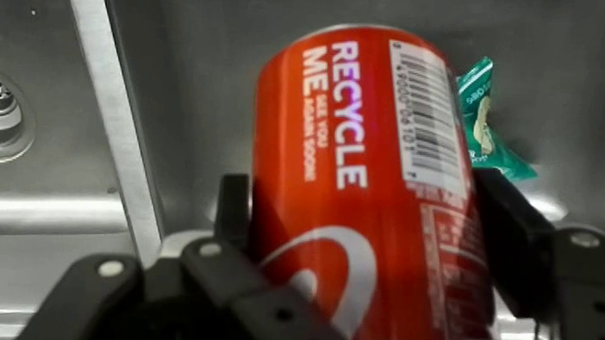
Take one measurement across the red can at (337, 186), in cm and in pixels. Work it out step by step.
True size ≈ 5.1 cm
Edge pixels: (253, 191), (472, 180)
Size in pixels = √((472 - 253)² + (191 - 180)²) = 219 px
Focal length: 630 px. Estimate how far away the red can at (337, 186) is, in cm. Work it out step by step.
Depth = focal length · true size / size in pixels = 630 · 5.1 / 219 = 14.7 cm
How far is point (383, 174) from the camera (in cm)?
13.6
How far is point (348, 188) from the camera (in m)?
0.136
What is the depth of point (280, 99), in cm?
15.9
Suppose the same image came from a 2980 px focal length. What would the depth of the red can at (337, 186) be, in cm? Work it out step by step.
Depth = focal length · true size / size in pixels = 2980 · 5.1 / 219 = 69.4 cm
